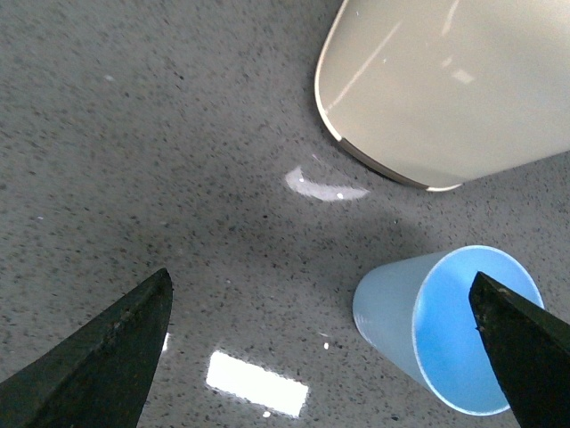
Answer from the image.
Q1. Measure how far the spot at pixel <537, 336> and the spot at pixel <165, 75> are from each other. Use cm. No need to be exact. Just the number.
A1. 23

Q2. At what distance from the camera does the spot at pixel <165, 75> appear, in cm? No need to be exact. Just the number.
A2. 23

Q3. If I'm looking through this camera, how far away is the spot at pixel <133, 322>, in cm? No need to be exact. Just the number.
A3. 8

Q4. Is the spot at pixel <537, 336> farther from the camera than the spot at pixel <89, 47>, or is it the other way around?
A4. spot at pixel <89, 47>

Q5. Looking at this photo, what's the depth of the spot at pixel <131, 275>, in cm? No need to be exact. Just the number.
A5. 21

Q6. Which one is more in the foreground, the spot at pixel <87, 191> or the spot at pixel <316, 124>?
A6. spot at pixel <87, 191>

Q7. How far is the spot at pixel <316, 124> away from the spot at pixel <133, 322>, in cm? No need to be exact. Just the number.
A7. 20

